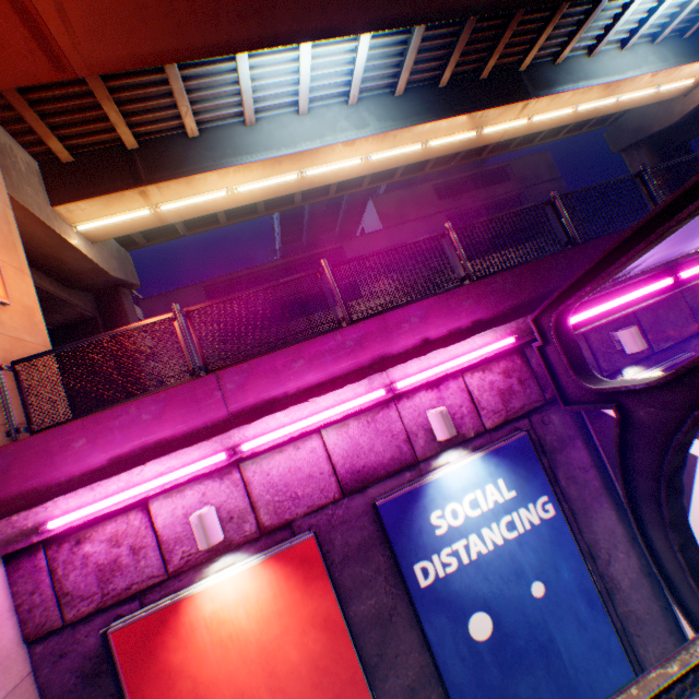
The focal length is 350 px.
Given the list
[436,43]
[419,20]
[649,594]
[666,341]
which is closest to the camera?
[649,594]

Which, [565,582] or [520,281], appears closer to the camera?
[565,582]

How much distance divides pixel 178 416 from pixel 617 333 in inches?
279

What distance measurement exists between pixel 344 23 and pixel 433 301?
7.02 metres

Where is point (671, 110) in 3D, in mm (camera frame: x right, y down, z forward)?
(16810, -12472, 18266)

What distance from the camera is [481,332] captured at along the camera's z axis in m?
5.83

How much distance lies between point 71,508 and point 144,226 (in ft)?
33.8

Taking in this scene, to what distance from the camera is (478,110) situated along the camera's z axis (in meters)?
12.7

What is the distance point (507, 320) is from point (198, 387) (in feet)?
16.5

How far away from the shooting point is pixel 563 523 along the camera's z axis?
17.3 feet

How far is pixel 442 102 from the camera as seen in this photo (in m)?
12.5

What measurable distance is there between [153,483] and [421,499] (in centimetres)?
356

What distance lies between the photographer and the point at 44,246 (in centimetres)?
972

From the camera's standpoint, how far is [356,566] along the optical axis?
190 inches

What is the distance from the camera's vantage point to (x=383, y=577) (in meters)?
4.88

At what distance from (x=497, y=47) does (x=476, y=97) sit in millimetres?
1434

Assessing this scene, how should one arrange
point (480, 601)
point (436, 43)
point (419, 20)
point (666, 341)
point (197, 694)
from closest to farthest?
point (197, 694) → point (480, 601) → point (666, 341) → point (419, 20) → point (436, 43)

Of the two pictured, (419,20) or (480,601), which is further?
(419,20)

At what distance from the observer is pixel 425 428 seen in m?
5.32

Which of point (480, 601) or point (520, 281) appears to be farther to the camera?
point (520, 281)

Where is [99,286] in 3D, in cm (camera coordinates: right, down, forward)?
(-942, -237, 1319)

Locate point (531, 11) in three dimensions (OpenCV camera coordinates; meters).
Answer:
(5.93, -11.02, 11.39)

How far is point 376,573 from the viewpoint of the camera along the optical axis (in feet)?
16.0
